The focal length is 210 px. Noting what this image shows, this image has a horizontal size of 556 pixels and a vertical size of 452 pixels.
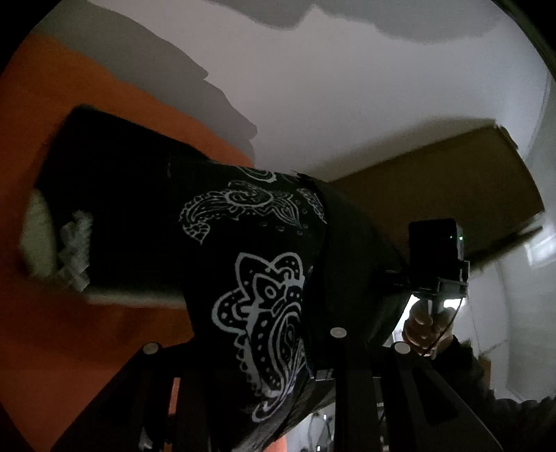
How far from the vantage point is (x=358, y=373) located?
6.5 cm
